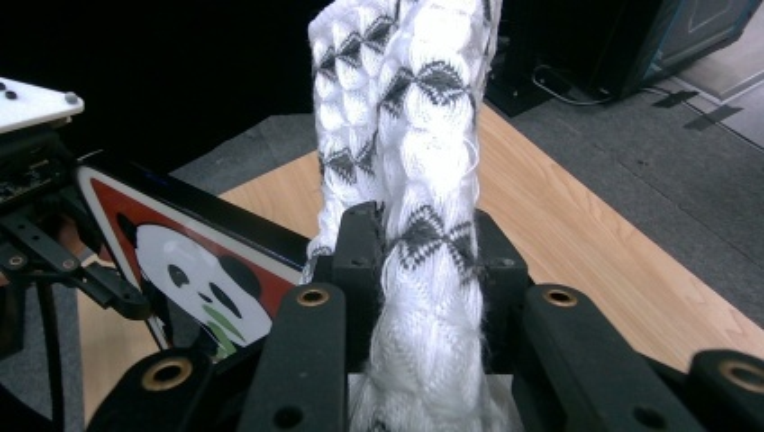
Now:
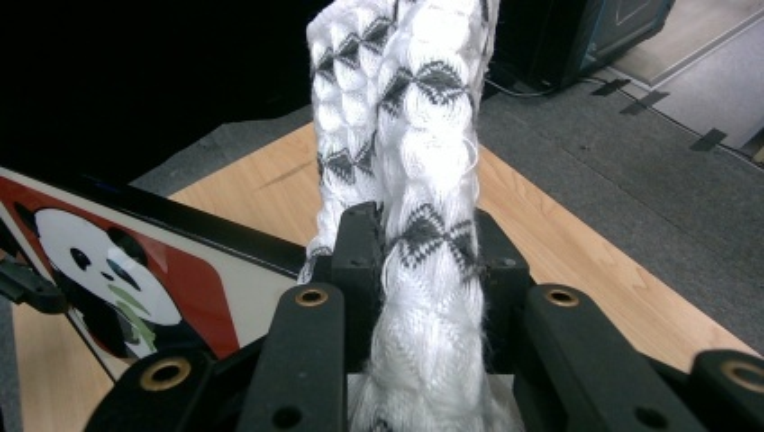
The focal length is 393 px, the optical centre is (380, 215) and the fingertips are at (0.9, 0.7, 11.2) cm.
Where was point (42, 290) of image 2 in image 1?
[129, 297]
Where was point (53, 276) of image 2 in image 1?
[139, 283]
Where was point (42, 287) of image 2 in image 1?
[129, 293]
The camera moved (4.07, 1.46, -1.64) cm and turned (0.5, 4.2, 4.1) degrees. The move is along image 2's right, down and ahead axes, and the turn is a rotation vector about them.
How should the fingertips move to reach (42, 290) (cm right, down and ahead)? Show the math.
Match in image 1: (129, 297)
Lens distortion: small
Without the rotation = (129, 297) rotated by (-0.5, -4.2, -4.1) degrees = (93, 325)
Disparity in x = 93 − 42 = 51 px
Pixels from centre = 93 − 380 = -287 px
Depth = (focal length × move right − pixels from centre × move ahead) / disparity = (393 × 4.07 − (-287) × (-1.64)) / 51 = (1599.51 − 470.68) / 51 = 1128.83 / 51 = 22.1 cm
Right of the camera ≈ -19.2 cm
Down from the camera ≈ 4.3 cm
From the fingertips = (right, down, depth) − fingertips = (-19.2, 4.3, 22.1) − (0.9, 0.7, 11.2) = (-20.1, 3.6, 10.9) cm
Between the fingers? no
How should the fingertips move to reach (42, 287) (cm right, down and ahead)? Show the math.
Match in image 1: (129, 293)
Lens distortion: small
Without the rotation = (129, 293) rotated by (-0.5, -4.2, -4.1) degrees = (93, 320)
Disparity in x = 93 − 42 = 51 px
Pixels from centre = 93 − 380 = -287 px
Depth = (focal length × move right − pixels from centre × move ahead) / disparity = (393 × 4.07 − (-287) × (-1.64)) / 51 = (1599.51 − 470.68) / 51 = 1128.83 / 51 = 22.1 cm
Right of the camera ≈ -19.2 cm
Down from the camera ≈ 4.1 cm
From the fingertips = (right, down, depth) − fingertips = (-19.2, 4.1, 22.1) − (0.9, 0.7, 11.2) = (-20.1, 3.4, 10.9) cm
Between the fingers? no
